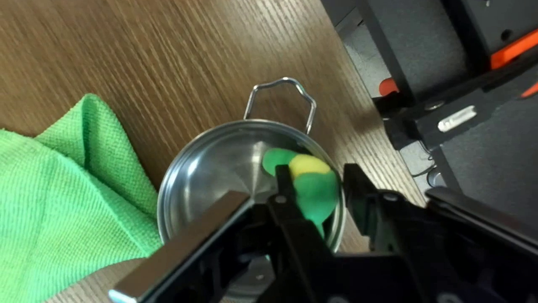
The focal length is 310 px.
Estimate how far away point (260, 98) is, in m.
0.19
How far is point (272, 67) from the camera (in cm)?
18.8
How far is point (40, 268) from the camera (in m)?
0.18
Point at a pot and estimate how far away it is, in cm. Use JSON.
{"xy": [209, 155], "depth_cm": 17.9}
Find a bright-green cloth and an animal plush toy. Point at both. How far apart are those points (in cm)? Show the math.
Bright-green cloth: pixel (63, 202), depth ≈ 18.2 cm
Animal plush toy: pixel (315, 195), depth ≈ 13.8 cm
Difference in the image plane ≈ 14.2 cm
Depth difference = 18.2 − 13.8 = 4.4 cm
Total distance = √(difference in the image plane² + depth difference²) = √(14.2² + 4.4²) = 14.9 cm
